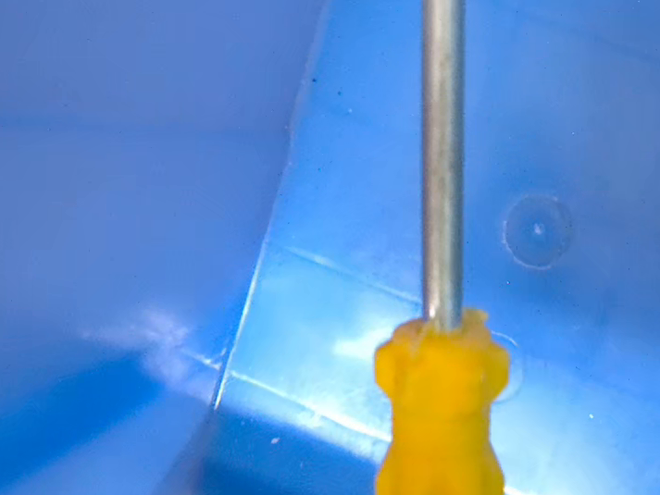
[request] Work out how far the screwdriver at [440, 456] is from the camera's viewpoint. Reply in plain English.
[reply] Approximately 3.0 inches.
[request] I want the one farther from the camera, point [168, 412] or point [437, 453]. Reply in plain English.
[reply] Point [168, 412] is deeper.
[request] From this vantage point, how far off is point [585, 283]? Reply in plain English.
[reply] 5.3 inches.
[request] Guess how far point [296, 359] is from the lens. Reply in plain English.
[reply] Around 6.3 inches.
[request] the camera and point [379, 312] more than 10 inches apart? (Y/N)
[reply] N
